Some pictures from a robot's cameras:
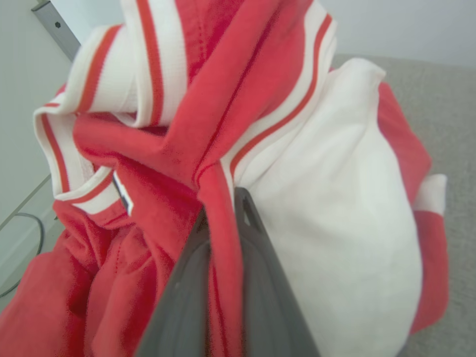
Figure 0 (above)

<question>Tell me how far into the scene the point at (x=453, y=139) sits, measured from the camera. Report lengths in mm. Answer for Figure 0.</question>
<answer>Approx. 143 mm.</answer>
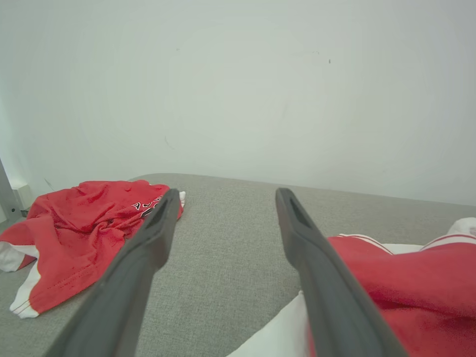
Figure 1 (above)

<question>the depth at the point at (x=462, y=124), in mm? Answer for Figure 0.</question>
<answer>Approx. 152 mm.</answer>
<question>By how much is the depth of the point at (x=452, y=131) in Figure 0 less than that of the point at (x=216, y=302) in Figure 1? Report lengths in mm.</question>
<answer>85 mm.</answer>
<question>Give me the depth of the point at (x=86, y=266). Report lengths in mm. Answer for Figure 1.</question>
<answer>Approx. 240 mm.</answer>
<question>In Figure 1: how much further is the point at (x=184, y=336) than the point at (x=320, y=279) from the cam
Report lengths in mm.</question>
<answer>Approx. 137 mm.</answer>
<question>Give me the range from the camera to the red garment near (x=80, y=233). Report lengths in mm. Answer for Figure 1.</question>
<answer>Approx. 304 mm.</answer>
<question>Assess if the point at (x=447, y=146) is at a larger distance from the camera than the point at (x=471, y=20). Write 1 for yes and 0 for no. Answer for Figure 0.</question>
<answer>0</answer>
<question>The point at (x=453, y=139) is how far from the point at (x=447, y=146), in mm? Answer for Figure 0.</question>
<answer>Approx. 9 mm.</answer>
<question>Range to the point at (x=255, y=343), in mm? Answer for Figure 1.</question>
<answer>Approx. 194 mm.</answer>
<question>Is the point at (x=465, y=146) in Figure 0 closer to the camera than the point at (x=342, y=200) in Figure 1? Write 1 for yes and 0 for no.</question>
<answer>1</answer>
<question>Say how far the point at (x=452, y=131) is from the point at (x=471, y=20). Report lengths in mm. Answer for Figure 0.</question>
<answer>Approx. 245 mm.</answer>
